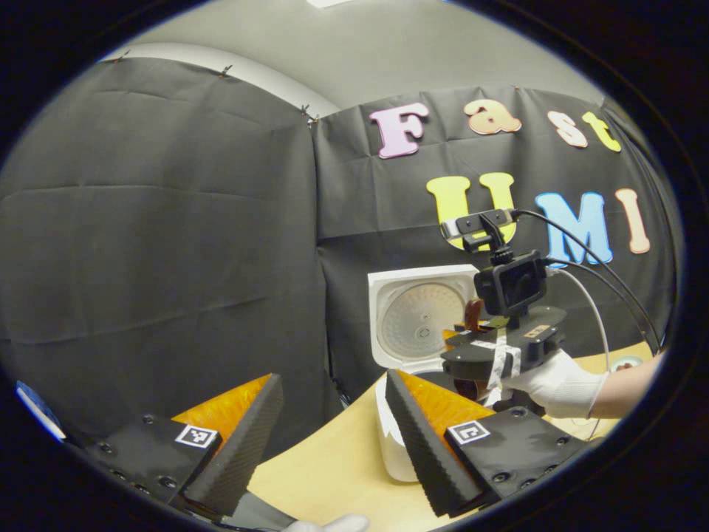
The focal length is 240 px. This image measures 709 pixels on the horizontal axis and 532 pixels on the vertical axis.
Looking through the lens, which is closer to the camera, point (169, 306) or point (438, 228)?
point (169, 306)

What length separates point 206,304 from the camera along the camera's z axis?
0.595 meters

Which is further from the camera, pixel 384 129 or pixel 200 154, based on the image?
pixel 384 129

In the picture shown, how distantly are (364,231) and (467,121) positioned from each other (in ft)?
2.685

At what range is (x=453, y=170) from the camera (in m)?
0.876

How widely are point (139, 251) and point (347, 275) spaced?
0.836m

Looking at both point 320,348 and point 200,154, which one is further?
point 320,348

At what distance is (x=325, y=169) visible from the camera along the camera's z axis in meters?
1.128

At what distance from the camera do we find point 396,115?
38.75 inches

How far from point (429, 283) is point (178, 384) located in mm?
748

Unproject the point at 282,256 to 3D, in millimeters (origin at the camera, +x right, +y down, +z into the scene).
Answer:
(-282, -42, 896)

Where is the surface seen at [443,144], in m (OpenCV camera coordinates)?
(0.421, -0.624, 0.892)

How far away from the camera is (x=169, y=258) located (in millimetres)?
501

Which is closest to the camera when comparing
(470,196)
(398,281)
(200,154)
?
(398,281)

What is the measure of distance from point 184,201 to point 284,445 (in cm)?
118.3

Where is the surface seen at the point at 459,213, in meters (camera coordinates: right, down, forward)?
(0.423, -0.237, 0.855)

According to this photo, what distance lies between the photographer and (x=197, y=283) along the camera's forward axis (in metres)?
0.577

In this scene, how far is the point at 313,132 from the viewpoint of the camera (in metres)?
1.173

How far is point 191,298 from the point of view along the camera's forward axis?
55.3 centimetres

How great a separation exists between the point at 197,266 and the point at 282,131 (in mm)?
839

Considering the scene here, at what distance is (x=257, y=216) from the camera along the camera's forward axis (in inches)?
31.49

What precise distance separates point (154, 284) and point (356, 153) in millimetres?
1080

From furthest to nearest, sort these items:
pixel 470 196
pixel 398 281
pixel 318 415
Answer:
pixel 318 415 > pixel 470 196 > pixel 398 281
